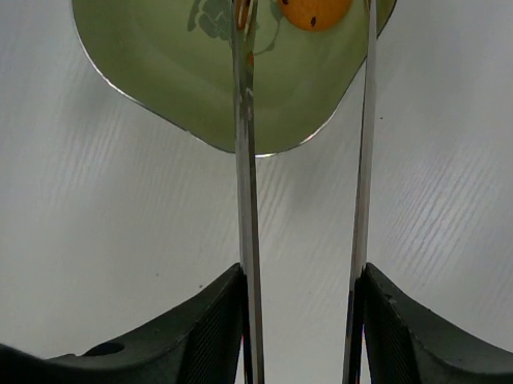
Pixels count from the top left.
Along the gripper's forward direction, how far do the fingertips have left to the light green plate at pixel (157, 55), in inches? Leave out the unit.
5.3
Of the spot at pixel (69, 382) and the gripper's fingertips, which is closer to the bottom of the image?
the spot at pixel (69, 382)
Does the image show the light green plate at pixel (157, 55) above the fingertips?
yes
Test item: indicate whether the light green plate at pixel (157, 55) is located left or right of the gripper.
left
